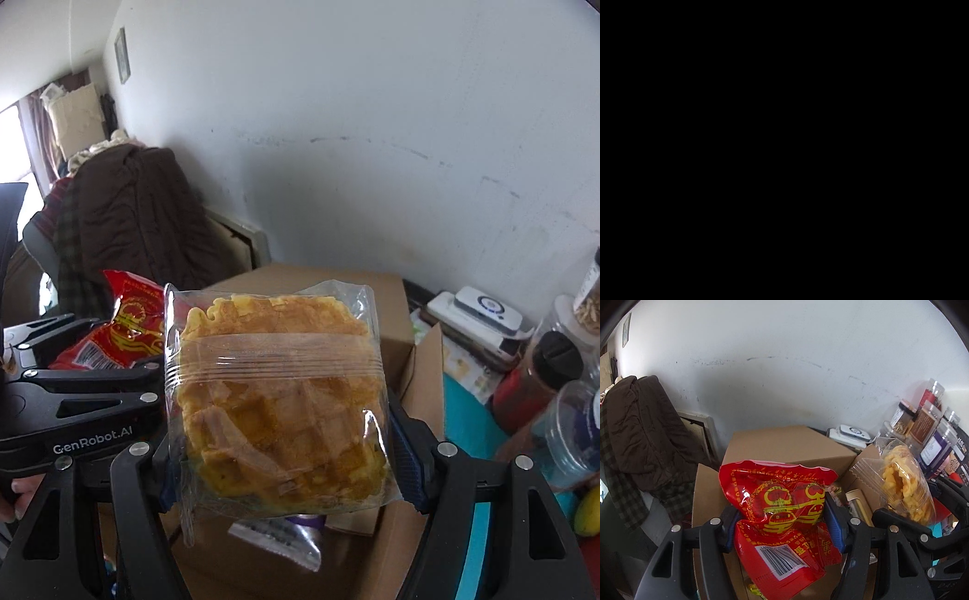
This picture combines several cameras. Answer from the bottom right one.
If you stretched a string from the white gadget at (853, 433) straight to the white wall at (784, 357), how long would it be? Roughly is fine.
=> 29 centimetres
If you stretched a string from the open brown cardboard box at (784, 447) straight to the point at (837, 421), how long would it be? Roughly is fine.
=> 24 centimetres
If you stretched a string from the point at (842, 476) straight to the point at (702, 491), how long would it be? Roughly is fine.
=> 26 centimetres
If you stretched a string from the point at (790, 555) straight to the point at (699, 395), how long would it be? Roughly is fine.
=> 67 centimetres
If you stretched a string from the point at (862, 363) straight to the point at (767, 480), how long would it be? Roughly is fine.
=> 38 centimetres
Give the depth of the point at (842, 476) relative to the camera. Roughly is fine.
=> 28 centimetres
